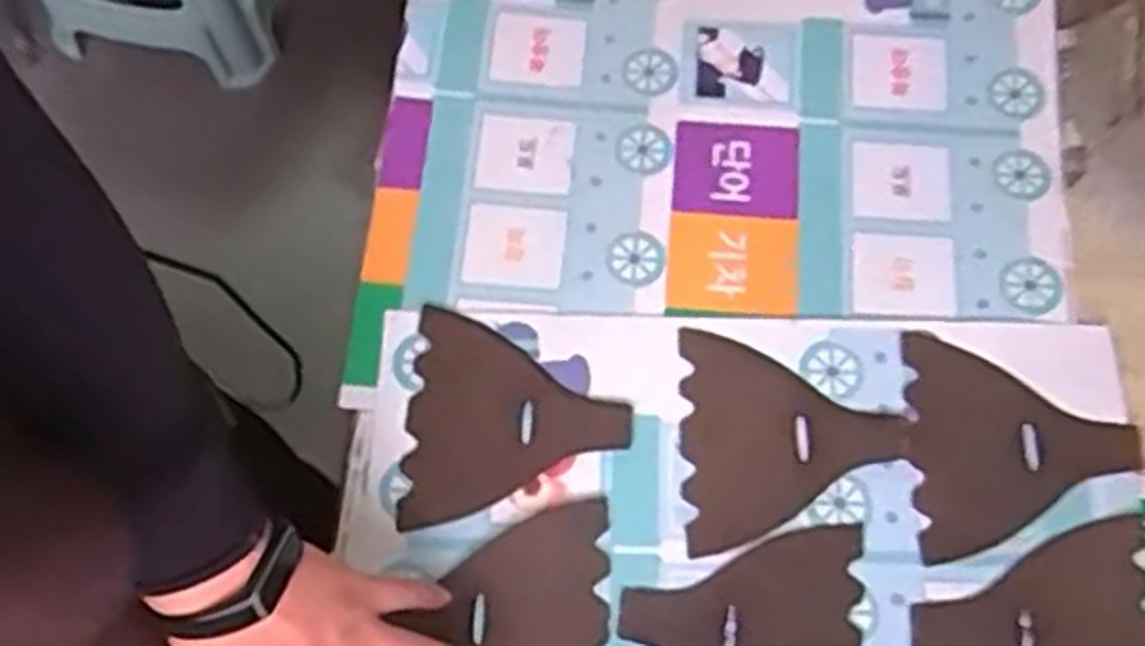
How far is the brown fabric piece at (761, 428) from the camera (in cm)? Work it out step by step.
Endpoints: (700, 329), (700, 557)
True span ~ 13.9 cm
Span in the image = 557 - 329 = 228 px
Focal length ~ 1080 px
Depth = focal length * true span / span in the image = 1080 * 13.9 / 228 = 65.8 cm
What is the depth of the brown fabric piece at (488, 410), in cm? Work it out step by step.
Endpoints: (405, 417), (632, 417)
True span ~ 13.9 cm
Span in the image = 632 - 405 = 227 px
Depth = focal length * true span / span in the image = 1080 * 13.9 / 227 = 66.1 cm
